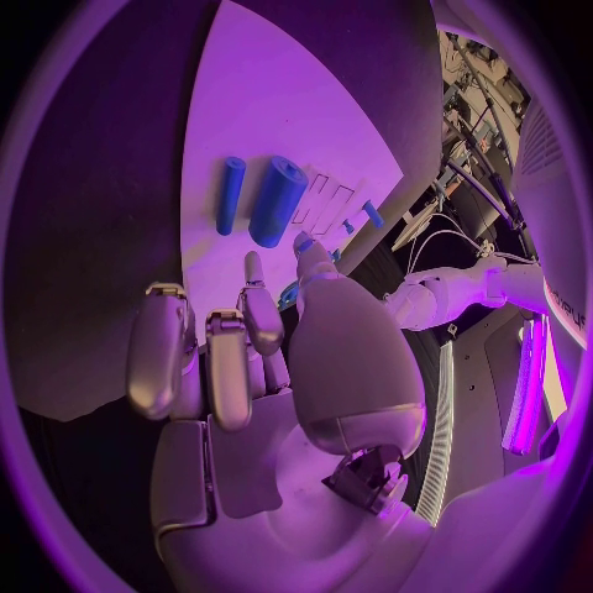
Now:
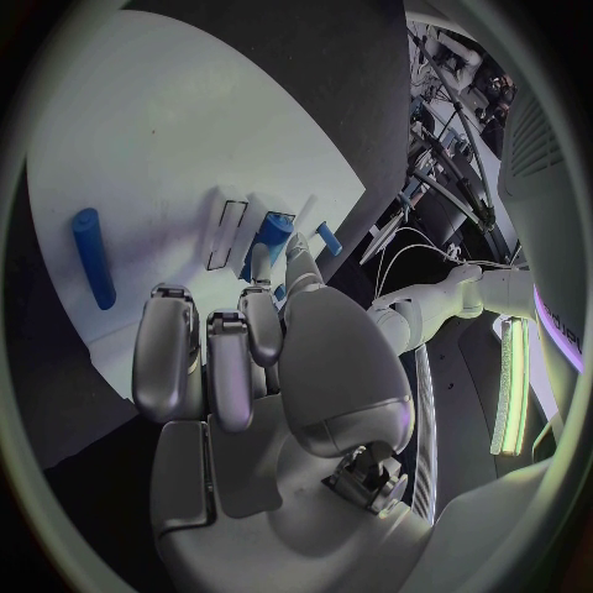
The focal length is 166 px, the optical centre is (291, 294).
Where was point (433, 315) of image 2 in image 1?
[458, 296]
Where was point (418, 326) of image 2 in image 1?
[444, 303]
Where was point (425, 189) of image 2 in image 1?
[460, 180]
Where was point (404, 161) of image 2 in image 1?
[439, 151]
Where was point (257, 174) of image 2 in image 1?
[333, 157]
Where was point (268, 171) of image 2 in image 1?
[340, 156]
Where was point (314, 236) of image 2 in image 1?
[360, 212]
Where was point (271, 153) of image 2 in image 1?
[343, 144]
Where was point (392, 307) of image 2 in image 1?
[421, 283]
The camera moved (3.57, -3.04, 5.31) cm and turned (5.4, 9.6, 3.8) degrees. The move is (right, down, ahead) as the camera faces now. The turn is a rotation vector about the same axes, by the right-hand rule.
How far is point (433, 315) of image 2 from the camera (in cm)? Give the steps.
In image 1: (458, 296)
Lens distortion: too large to triangulate
Depth ≈ 28.5 cm
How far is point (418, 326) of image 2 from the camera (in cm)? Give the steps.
In image 1: (444, 303)
Lens distortion: too large to triangulate
Depth ≈ 28.4 cm
